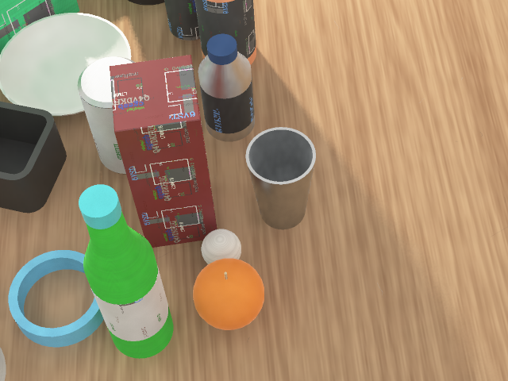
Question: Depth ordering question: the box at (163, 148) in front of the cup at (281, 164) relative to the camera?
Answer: yep

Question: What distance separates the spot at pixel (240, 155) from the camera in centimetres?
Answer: 100.7 cm

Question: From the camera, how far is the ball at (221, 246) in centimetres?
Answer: 90.2 cm

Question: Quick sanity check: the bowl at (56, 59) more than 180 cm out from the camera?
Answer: nope

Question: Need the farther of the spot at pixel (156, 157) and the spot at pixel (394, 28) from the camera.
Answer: the spot at pixel (394, 28)

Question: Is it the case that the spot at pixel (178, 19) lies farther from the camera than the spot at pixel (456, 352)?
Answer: yep

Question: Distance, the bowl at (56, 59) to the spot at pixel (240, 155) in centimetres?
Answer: 25.9 cm

